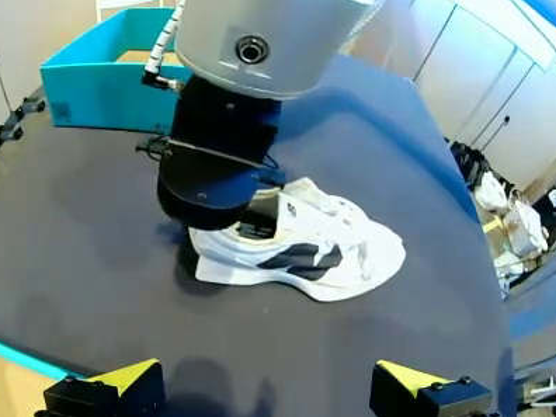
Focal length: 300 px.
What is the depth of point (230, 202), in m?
0.182
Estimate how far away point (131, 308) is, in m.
0.319
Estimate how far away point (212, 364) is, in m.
0.311
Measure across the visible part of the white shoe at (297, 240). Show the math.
Actual span: about 13.0 cm
Edges: (290, 285), (308, 179)
Apparent span = sqrt((308 - 290)^2 + (285 - 179)^2) = 108 px
